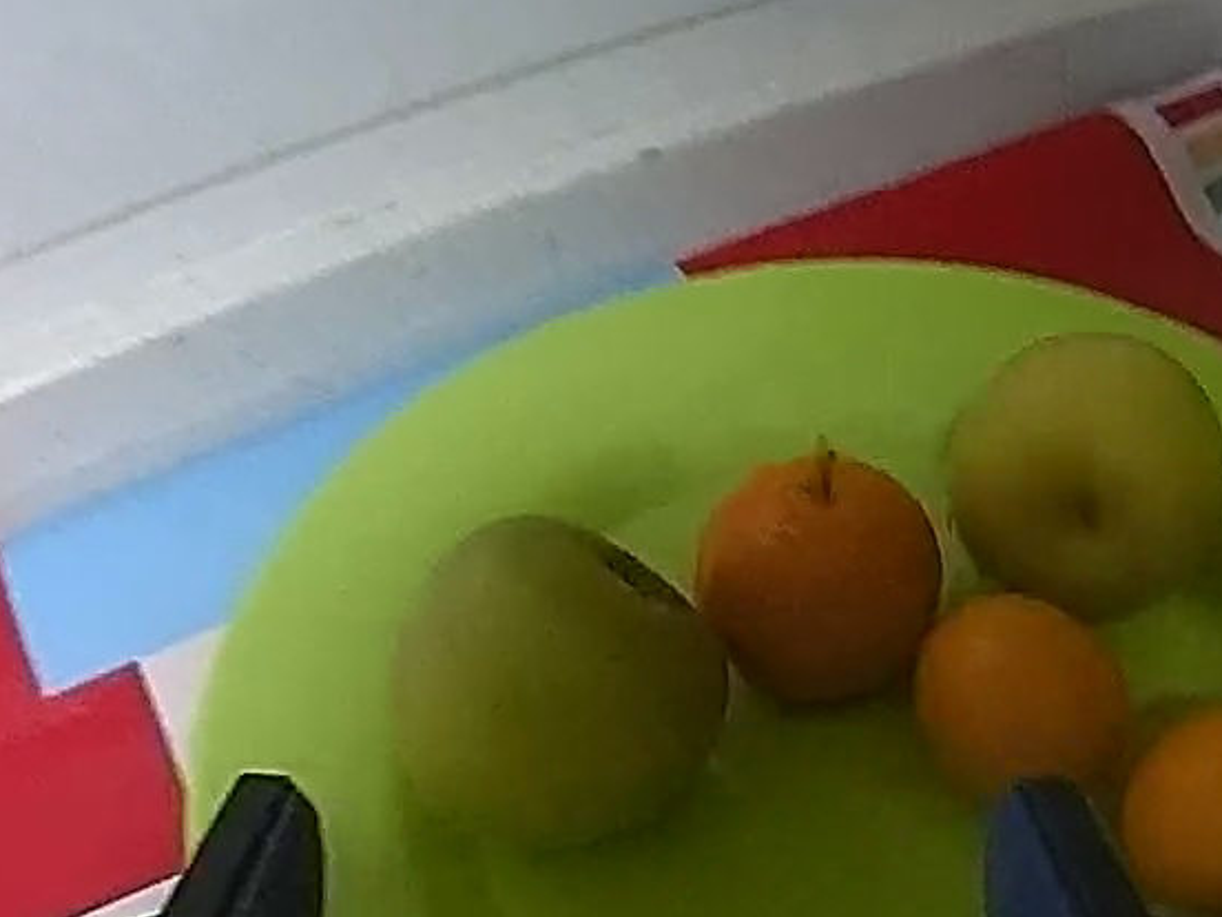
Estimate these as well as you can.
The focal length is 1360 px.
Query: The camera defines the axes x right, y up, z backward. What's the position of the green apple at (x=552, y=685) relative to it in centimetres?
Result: -1.4, -3.2, -18.6
